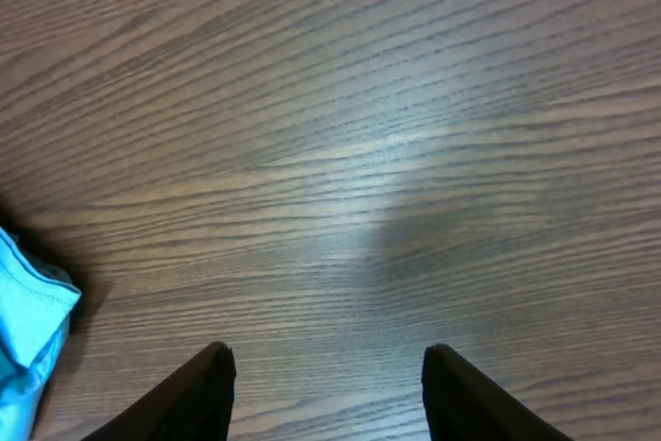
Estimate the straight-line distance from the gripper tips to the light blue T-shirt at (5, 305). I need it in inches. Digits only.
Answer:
11.6
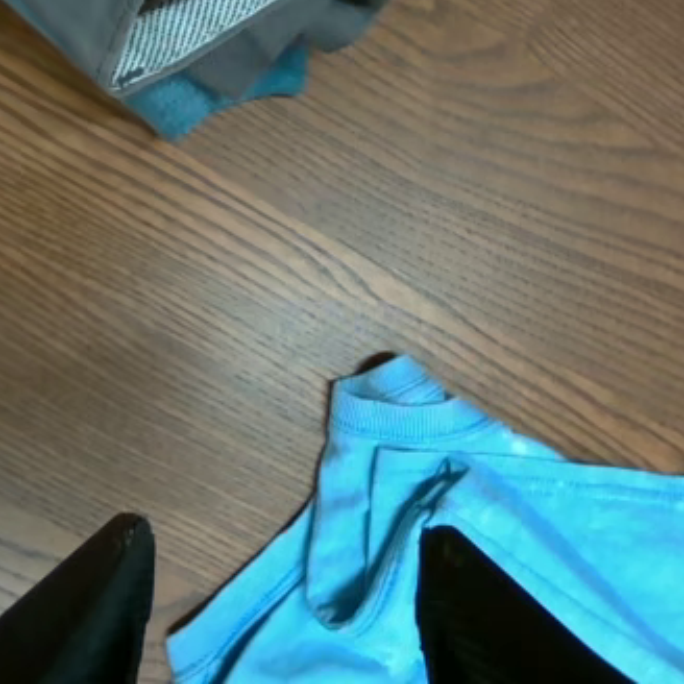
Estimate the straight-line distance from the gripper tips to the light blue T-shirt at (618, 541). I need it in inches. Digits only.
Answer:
11.3
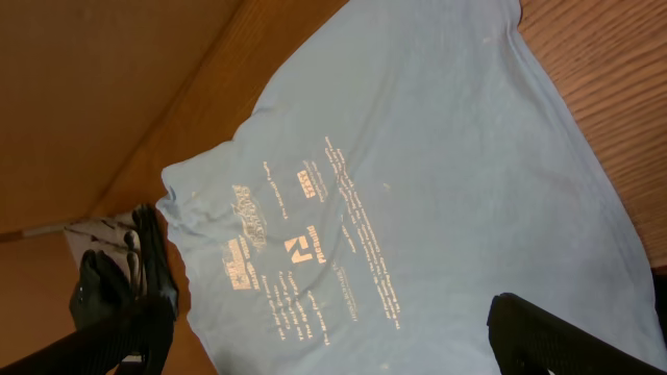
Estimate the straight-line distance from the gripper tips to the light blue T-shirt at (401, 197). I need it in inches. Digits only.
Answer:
12.8
